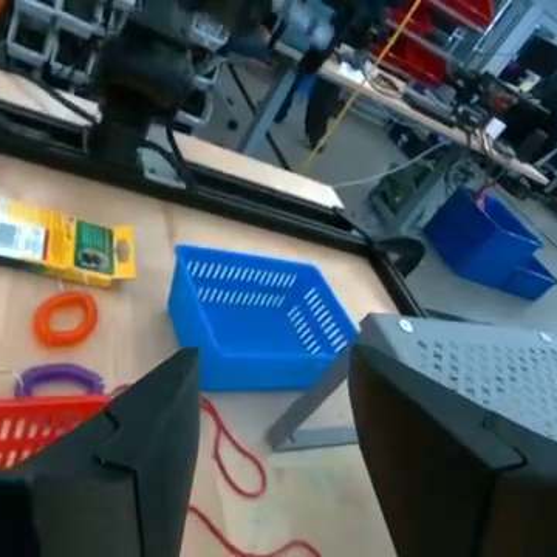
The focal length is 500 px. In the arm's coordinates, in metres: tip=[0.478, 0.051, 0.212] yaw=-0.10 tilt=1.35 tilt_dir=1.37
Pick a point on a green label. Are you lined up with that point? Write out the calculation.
Green label: at (93, 237)
Spot straight below the gripper: below the picture
Gap right in the picture ≈ -0.059 m
Gap up in the picture ≈ 0.302 m
Picture right, in the arm's axes = (cos(yaw), sin(yaw)) = (cos(-0.10), sin(-0.10)) = (0.995, -0.100)
Picture up, in the arm's axes = (-sin(yaw), cos(yaw)) = (0.100, 0.995)
Move = gap right × picture right + gap up × picture up = -0.059 × (0.995, -0.100) + 0.302 × (0.100, 0.995) = (-0.029, 0.306) m
Target = tip + move = (0.478, 0.051) + (-0.029, 0.306) = (0.449, 0.357) m
Length of the move = √((-0.029)² + 0.306²) = 0.307 m
Lined up (within 0.02 m)? 0.307 ≥ 0.02, so no
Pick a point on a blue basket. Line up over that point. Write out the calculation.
Blue basket: at (256, 310)
Spot straight below the gripper: below the picture
Gap right in the picture ≈ 0.104 m
Gap up in the picture ≈ 0.298 m
Picture right, in the arm's axes = (cos(yaw), sin(yaw)) = (cos(-0.10), sin(-0.10)) = (0.995, -0.100)
Picture up, in the arm's axes = (-sin(yaw), cos(yaw)) = (0.100, 0.995)
Move = gap right × picture right + gap up × picture up = 0.104 × (0.995, -0.100) + 0.298 × (0.100, 0.995) = (0.133, 0.286) m
Target = tip + move = (0.478, 0.051) + (0.133, 0.286) = (0.611, 0.337) m
Length of the move = √(0.133² + 0.286²) = 0.315 m
Already lined up (within 0.02 m)? 0.315 ≥ 0.02, so no
